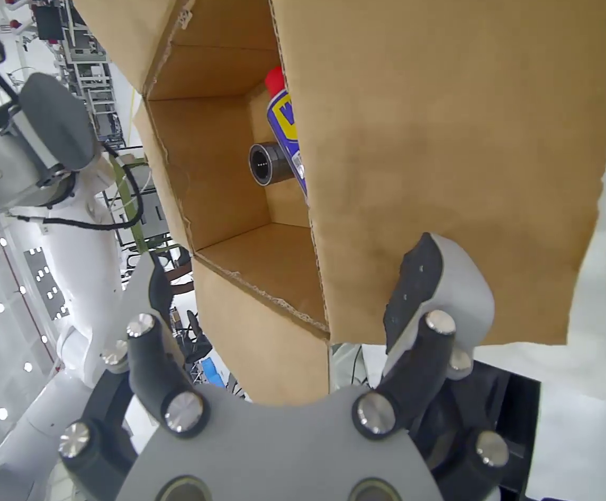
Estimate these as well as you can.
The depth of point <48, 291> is 513 centimeters.
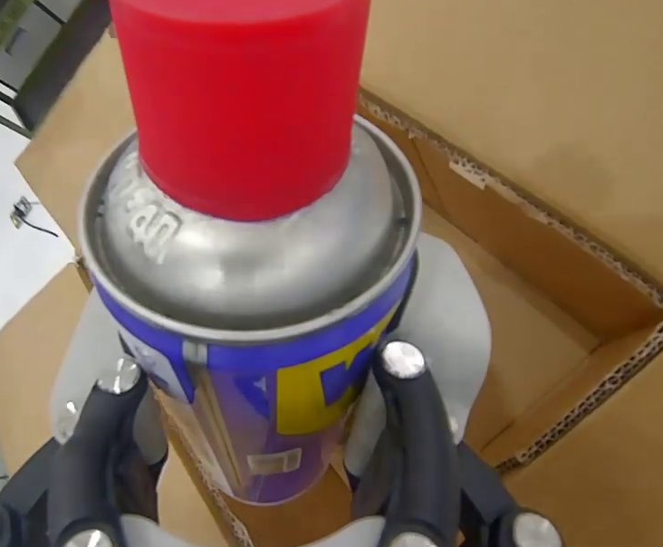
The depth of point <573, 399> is 20 centimeters.
